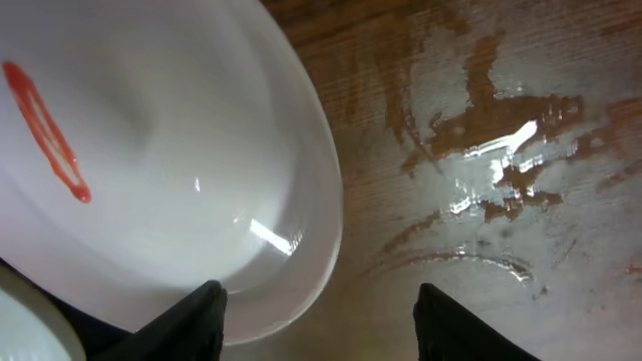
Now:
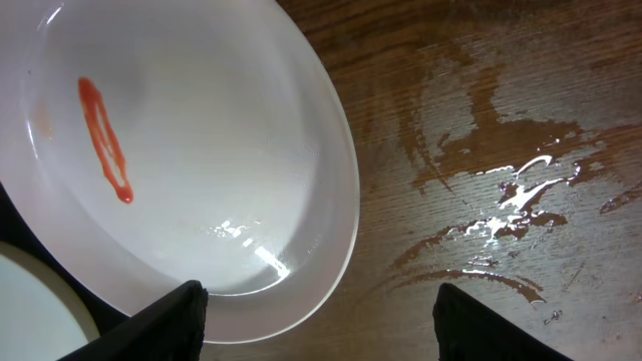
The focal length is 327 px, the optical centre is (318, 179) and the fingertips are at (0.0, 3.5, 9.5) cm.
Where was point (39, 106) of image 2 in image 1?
out of view
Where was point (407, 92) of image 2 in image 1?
[395, 67]
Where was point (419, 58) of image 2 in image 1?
[409, 27]
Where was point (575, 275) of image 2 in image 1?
[566, 252]
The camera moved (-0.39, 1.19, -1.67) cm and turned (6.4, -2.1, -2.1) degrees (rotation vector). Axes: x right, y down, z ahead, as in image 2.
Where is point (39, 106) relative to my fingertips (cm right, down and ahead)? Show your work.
Match in image 1: out of view, so can't triangulate
Depth ≈ 16.4 cm
Right of the camera ≈ -14.2 cm
Down from the camera ≈ -3.7 cm
Offset = (right, down, depth) − fingertips = (-14.2, -3.7, 16.4) − (0.0, 3.5, 9.5) = (-14.2, -7.2, 6.9) cm
Between the fingers? no
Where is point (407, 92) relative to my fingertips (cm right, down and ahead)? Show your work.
Match in image 1: (395, 67)
Lens distortion: small
Corrected for the turn = (395, 67) rotated by (-6.4, 2.1, 2.1) degrees = (409, 109)
Disparity in y = 109 − 92 = 17 px
Pixels from centre = 109 − 179 = -70 px
Depth = (focal length × move down − pixels from centre × move ahead) ÷ disparity = (327 × 1.19 − (-70) × (-1.67)) ÷ 17 = (389.13 − 116.9) ÷ 17 = 272.23 ÷ 17 = 16.0 cm
Right of the camera = (x − centre x) × depth ÷ focal length = (407 − 318) × 16.0 ÷ 327 = 4.4 cm
Down from the camera = (y − centre y) × depth ÷ focal length = (92 − 179) × 16.0 ÷ 327 = -4.3 cm
Offset = (right, down, depth) − fingertips = (4.4, -4.3, 16.0) − (0.0, 3.5, 9.5) = (4.4, -7.8, 6.5) cm
Between the fingers? no
